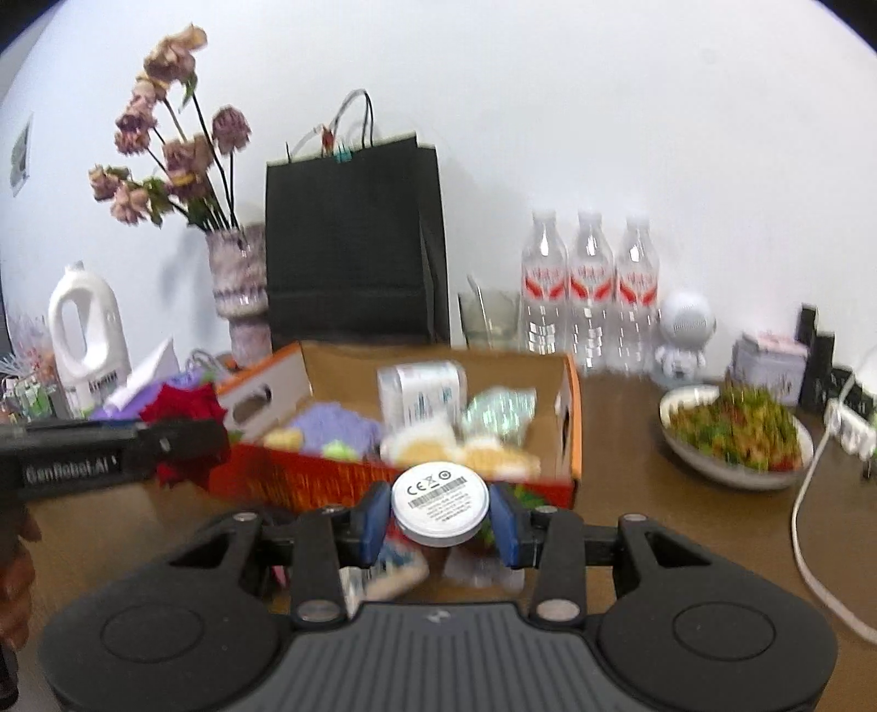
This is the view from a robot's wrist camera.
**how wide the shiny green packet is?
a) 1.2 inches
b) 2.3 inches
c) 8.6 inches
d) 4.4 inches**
b

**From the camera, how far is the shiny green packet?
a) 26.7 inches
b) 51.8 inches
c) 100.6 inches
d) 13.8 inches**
d

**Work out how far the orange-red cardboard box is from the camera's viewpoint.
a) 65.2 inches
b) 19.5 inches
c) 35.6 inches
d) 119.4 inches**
b

